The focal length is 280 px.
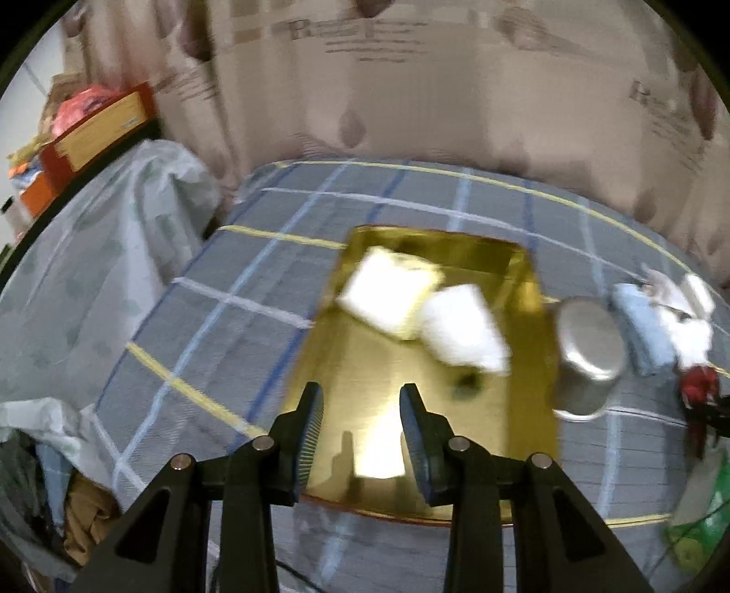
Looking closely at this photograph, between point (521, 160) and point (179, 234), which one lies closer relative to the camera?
point (521, 160)

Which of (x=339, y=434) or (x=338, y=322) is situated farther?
(x=338, y=322)

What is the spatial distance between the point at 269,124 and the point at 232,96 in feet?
0.333

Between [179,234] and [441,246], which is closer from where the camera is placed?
[441,246]

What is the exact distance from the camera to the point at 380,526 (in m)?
0.150

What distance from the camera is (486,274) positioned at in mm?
270

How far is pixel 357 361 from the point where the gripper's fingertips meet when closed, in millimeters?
99

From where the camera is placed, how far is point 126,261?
1.688ft

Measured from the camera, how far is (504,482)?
0.063 m

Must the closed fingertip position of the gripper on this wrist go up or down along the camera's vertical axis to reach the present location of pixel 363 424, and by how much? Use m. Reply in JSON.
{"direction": "down", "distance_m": 0.047}

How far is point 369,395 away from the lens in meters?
0.212

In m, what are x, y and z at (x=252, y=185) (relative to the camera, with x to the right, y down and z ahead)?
(-0.208, -0.248, 0.473)

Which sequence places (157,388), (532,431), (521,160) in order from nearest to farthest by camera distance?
(532,431) → (157,388) → (521,160)

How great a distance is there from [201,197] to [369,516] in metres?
0.849

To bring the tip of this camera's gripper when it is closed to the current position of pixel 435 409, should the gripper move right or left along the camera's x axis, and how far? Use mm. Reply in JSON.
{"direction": "right", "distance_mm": 58}

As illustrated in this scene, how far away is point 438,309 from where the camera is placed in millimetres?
194

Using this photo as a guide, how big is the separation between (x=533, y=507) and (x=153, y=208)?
0.826 m

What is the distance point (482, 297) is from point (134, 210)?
757 millimetres

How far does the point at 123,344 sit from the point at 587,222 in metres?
1.028

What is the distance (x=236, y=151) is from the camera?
42.9 cm

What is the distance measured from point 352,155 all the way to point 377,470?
506 millimetres

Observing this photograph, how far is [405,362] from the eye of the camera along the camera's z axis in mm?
225

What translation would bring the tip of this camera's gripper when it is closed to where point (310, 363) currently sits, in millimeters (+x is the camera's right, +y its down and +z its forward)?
(-35, 1, 67)

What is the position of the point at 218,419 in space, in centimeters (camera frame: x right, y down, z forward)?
(-12.0, 9.0, 20.5)

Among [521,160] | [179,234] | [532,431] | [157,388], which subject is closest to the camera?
[532,431]

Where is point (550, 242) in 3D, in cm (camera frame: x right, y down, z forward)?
(24.9, -9.4, 29.7)

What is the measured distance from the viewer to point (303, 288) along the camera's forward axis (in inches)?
11.20
